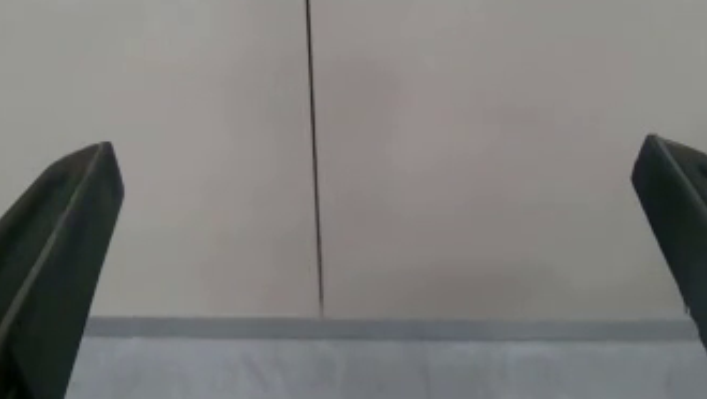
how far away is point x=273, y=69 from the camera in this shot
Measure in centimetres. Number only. 55
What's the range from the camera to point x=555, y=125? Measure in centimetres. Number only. 59
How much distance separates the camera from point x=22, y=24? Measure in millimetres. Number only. 518
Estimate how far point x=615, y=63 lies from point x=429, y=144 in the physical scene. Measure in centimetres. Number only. 16
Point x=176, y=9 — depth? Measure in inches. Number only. 20
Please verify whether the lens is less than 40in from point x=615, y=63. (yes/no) Yes
